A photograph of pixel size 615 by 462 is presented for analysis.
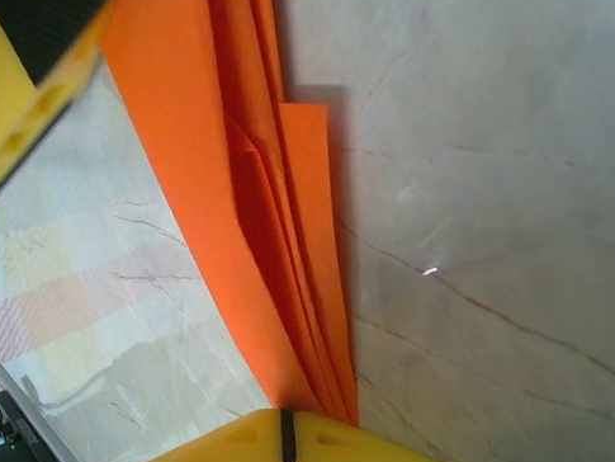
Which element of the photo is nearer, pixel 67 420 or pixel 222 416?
pixel 222 416

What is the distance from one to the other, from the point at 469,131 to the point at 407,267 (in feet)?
0.06

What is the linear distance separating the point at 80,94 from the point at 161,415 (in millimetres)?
96

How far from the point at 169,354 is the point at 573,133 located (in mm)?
111

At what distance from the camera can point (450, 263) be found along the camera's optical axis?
2.29 inches

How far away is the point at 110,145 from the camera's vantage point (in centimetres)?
11.3

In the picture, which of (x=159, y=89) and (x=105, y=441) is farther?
(x=105, y=441)

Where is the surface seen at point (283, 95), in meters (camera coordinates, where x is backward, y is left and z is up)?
(-0.067, 0.003, 0.018)

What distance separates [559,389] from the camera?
53mm

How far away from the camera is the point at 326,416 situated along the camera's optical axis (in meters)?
0.08

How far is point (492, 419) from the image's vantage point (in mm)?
61

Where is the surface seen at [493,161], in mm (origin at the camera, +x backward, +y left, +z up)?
(-51, -19, 7)

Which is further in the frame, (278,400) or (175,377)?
(175,377)

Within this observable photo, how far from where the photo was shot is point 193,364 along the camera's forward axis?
120 millimetres

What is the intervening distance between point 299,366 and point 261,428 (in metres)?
0.01

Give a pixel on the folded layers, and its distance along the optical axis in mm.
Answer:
[265, 197], 74 mm

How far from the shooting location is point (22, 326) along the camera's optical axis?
10.94 inches

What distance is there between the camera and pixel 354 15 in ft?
0.19
